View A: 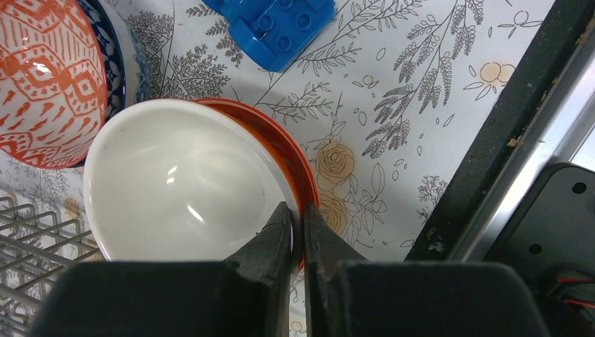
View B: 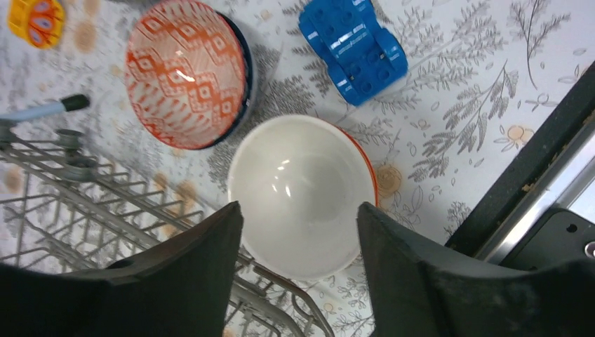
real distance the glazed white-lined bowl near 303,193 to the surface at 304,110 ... 8 cm
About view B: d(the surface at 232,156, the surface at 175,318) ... 25 cm
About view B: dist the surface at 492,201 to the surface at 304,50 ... 21 cm
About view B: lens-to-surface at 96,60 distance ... 37 cm
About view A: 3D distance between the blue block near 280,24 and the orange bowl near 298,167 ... 8 cm
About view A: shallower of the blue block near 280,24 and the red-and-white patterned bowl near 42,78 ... the blue block
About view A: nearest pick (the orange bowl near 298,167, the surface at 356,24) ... the orange bowl near 298,167
